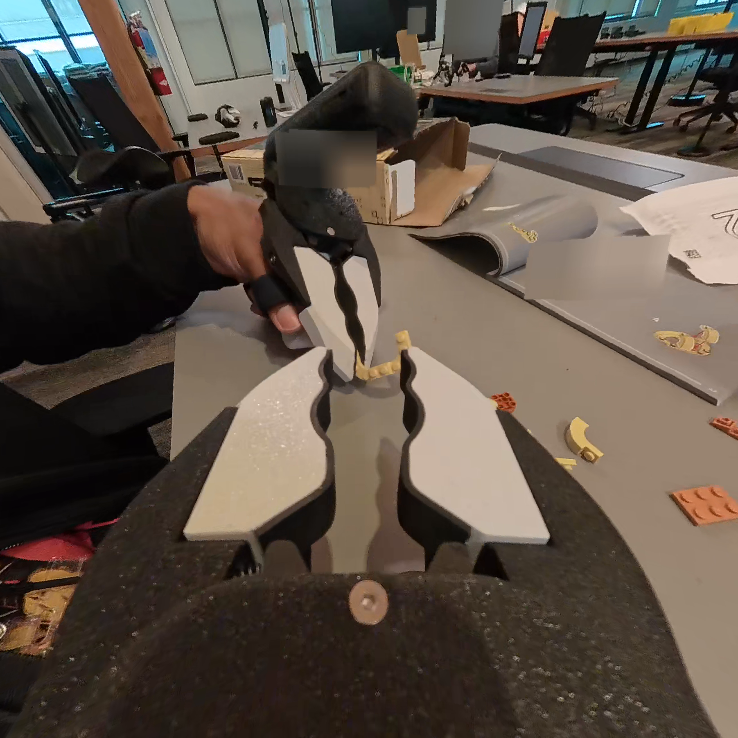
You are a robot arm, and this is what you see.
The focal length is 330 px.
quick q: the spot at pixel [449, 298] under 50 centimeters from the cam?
Yes
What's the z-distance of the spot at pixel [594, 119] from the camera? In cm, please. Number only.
398.2
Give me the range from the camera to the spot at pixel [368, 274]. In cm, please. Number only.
25.2
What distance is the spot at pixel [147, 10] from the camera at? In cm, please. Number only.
476.0
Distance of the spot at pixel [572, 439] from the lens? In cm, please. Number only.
18.8
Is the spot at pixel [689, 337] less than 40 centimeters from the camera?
Yes
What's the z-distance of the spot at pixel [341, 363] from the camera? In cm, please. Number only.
21.9
